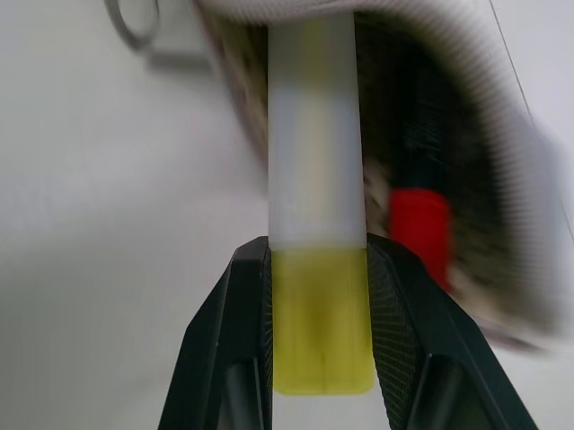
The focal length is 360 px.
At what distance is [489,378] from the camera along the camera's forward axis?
57mm

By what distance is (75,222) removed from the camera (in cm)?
13.5

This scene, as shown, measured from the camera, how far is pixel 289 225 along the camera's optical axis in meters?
0.09

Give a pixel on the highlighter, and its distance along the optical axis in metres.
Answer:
(318, 296), 0.086 metres

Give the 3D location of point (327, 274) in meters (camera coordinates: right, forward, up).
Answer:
(0.010, 0.086, -0.014)

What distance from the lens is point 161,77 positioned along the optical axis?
147 mm

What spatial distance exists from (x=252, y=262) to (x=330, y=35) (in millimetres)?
62

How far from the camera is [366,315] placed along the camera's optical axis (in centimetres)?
8.7

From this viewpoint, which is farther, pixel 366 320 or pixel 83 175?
pixel 83 175

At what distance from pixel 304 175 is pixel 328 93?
0.073ft

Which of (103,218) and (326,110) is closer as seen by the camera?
(326,110)

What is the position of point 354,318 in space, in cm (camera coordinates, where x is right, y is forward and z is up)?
(1.6, 8.6, -2.5)

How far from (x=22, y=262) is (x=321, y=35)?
0.13 meters

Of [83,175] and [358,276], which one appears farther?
[83,175]

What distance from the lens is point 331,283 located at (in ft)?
0.28

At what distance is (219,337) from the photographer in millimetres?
62

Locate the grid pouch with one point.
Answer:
[502,179]

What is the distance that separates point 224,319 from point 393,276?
0.115 feet

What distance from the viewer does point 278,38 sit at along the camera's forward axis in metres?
0.09
